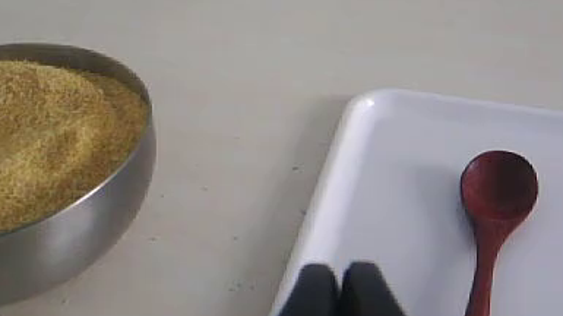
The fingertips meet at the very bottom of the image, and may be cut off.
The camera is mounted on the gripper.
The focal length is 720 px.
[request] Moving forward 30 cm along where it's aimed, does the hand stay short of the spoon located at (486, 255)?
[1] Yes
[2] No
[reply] [2]
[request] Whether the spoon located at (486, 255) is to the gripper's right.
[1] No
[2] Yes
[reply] [2]
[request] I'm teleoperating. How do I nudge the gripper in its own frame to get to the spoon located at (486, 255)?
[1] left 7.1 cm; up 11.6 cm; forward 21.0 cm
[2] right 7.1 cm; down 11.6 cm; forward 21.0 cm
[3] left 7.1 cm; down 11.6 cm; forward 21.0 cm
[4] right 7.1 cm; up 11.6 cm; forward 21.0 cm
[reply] [2]
